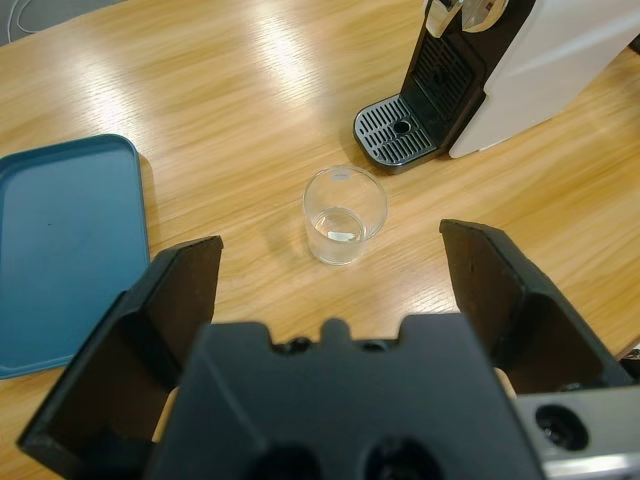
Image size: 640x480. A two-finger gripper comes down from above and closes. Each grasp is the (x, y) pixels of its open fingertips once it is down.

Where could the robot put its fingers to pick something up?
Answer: [[297, 196], [392, 220]]

